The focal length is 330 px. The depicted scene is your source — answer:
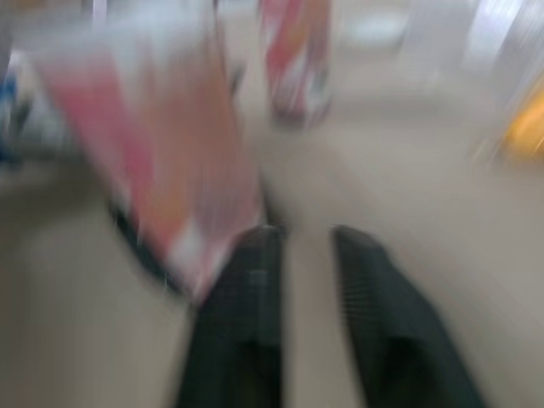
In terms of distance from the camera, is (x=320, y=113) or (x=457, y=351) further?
(x=320, y=113)

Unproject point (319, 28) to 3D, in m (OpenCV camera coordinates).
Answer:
(0.040, -0.151, 0.283)

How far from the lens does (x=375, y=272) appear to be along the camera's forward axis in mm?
70

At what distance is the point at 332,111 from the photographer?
0.372 metres

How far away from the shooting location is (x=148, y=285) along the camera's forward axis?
0.222 metres

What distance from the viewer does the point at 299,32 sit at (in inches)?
11.04

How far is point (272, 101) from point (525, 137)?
222 millimetres

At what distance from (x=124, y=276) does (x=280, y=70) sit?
218 mm

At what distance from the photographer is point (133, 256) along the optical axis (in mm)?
226

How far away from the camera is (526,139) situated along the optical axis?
0.267m

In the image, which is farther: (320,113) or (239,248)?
(320,113)

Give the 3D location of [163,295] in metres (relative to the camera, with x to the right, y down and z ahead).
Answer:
(-0.070, 0.058, 0.214)

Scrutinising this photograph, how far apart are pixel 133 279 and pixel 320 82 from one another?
236 mm

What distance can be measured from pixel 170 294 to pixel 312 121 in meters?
0.221

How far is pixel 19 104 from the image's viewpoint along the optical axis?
10.08 inches

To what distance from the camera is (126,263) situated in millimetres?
238

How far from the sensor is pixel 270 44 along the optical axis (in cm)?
29.3

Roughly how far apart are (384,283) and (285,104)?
286 millimetres

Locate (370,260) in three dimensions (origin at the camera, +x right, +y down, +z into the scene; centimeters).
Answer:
(2.2, 1.2, 7.3)
